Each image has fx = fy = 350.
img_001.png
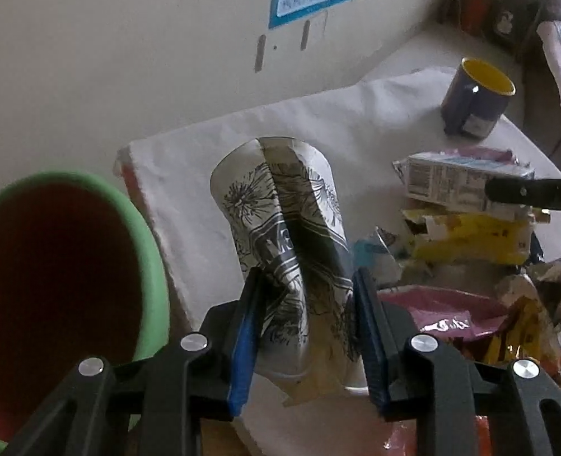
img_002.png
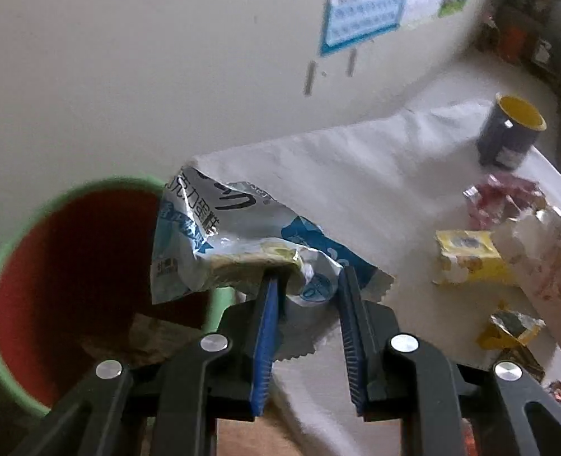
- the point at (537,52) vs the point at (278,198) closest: the point at (278,198)
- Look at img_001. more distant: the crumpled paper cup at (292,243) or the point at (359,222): the point at (359,222)
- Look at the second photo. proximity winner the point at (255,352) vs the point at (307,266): the point at (255,352)
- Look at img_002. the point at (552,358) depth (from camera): 10 inches
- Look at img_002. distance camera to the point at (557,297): 5 inches
